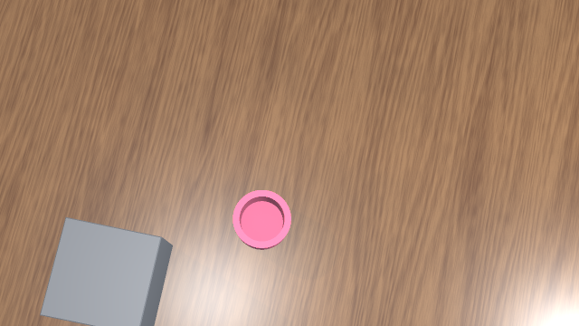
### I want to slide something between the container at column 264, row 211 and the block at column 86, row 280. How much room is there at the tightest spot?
3.8 centimeters

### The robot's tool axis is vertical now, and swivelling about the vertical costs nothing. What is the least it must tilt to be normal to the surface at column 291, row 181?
0°

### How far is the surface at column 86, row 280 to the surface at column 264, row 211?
11.3 centimeters

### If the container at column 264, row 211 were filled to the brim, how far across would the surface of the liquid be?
2.6 centimeters

